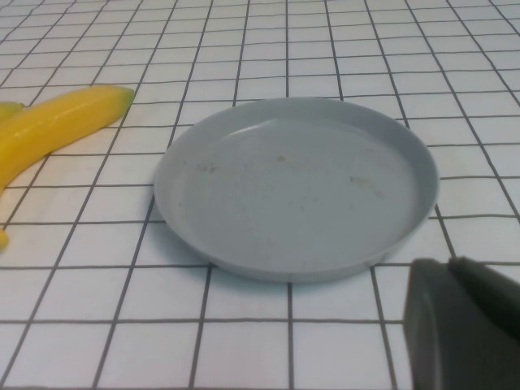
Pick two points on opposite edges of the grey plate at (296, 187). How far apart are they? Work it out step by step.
Physical span ≈ 18.3 cm
Edges: (153, 190), (438, 190)
Span in the image = 438 − 153 = 285 px
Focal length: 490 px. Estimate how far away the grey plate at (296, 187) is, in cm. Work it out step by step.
Distance = focal length × physical span / span in the image = 490 × 18.3 / 285 = 31.5 cm
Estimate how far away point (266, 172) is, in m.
0.360
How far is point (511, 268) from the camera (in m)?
0.283
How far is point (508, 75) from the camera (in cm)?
44.8
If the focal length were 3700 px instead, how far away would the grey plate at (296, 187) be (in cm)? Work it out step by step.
Distance = focal length × physical span / span in the image = 3700 × 18.3 / 285 = 237.6 cm
